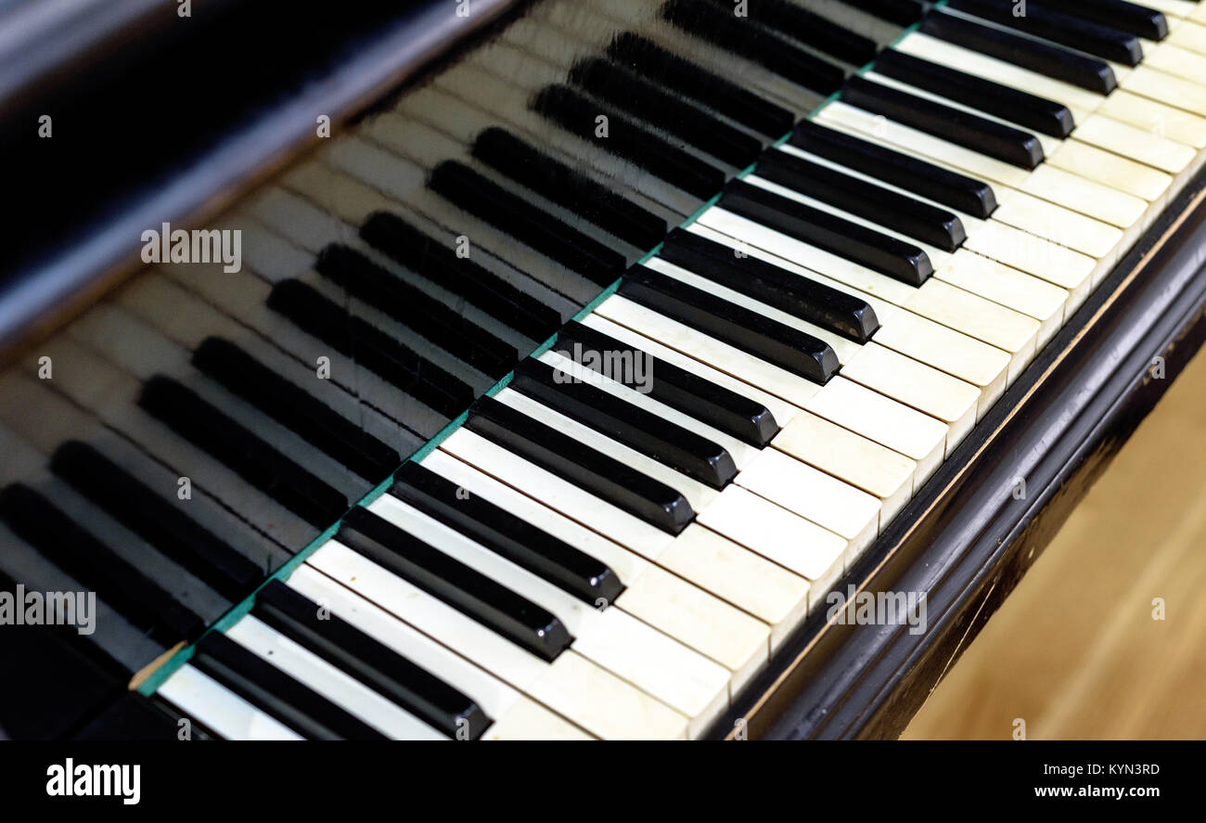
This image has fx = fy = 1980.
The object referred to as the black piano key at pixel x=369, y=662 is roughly 0.086 meters long.
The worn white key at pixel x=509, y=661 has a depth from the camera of 0.643 meters.
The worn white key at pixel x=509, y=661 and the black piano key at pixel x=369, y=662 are 0.045 meters apart.
